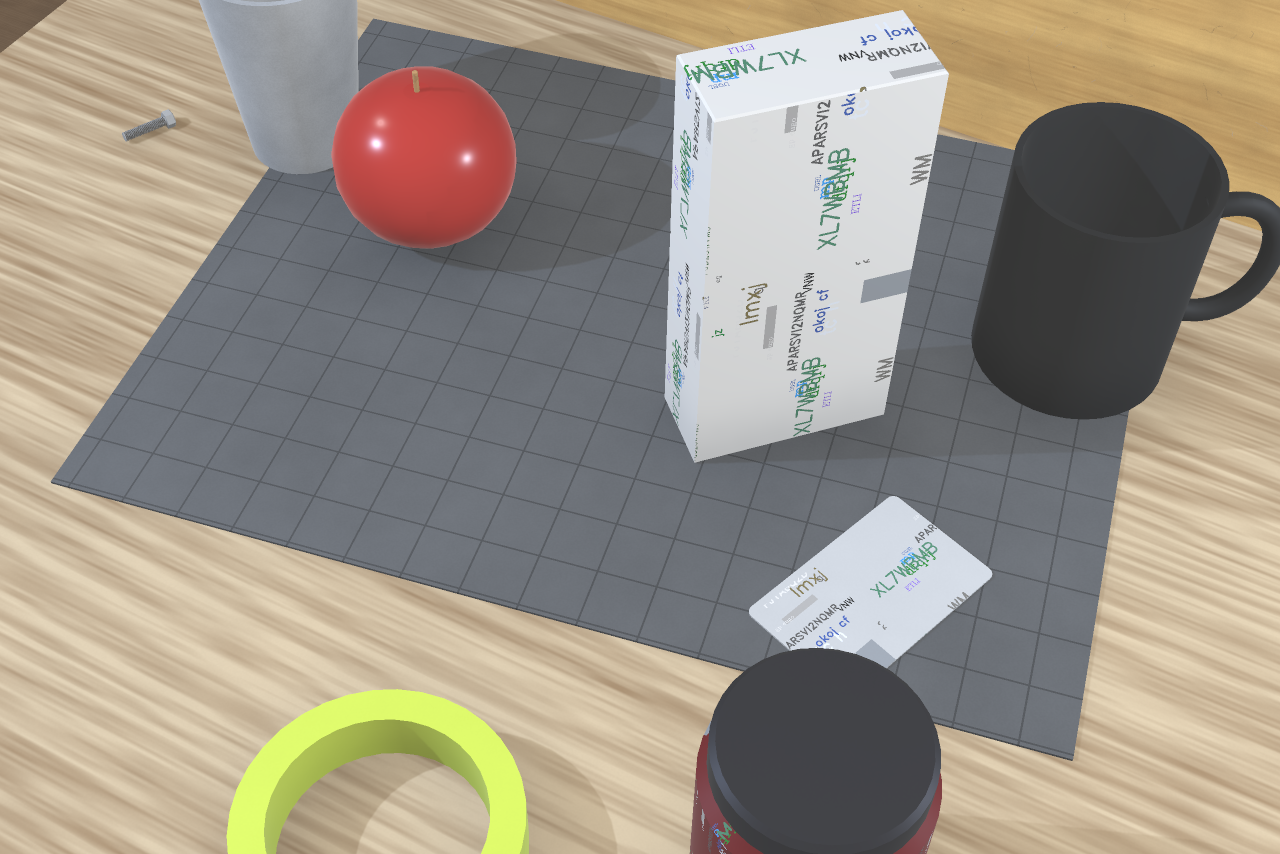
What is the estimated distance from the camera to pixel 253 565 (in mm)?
652

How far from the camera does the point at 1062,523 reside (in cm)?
66.9

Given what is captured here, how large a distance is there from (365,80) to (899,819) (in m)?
0.52

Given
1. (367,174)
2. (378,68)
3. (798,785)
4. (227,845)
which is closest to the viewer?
(798,785)

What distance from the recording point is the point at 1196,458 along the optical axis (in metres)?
0.69

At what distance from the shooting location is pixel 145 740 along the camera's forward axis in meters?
0.60

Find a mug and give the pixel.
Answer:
[1096, 290]

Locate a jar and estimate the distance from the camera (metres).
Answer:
[817, 761], 0.481 metres

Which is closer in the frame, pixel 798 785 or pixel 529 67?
pixel 798 785

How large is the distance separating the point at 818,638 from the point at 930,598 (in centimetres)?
4.9

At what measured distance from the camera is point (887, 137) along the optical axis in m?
0.58

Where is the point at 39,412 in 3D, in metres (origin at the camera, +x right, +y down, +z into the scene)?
(-0.256, -0.006, 0.702)

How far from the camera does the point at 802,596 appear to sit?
2.110 ft

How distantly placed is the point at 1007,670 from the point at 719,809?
7.04 inches

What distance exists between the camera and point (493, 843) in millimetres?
551

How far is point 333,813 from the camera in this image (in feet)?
1.91

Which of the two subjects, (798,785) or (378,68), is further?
(378,68)

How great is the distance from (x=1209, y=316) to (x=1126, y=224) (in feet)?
0.17

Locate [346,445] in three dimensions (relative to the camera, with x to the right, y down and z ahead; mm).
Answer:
(-123, 8, 691)
